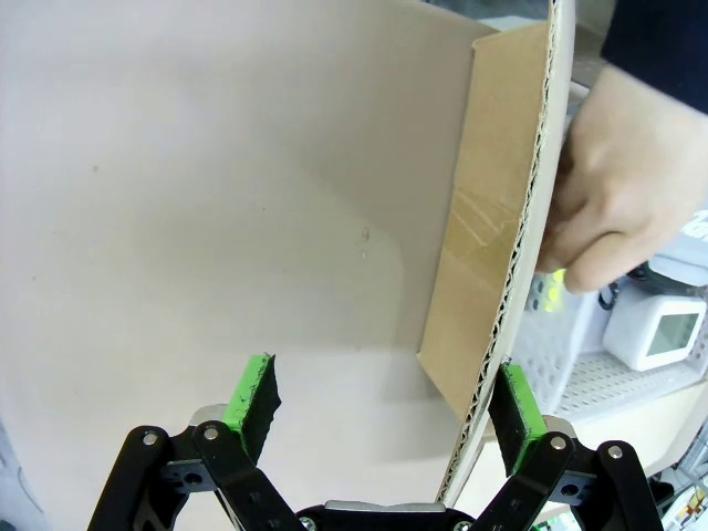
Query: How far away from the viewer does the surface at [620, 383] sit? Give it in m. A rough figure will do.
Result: approx. 0.30 metres
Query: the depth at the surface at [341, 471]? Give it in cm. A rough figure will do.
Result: approx. 35 centimetres
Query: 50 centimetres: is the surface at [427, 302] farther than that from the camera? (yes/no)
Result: no
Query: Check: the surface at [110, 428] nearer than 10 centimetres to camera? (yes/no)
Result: no
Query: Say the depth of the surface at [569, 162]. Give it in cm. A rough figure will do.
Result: approx. 18 centimetres
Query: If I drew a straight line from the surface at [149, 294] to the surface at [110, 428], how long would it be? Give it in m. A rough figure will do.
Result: approx. 0.14 metres
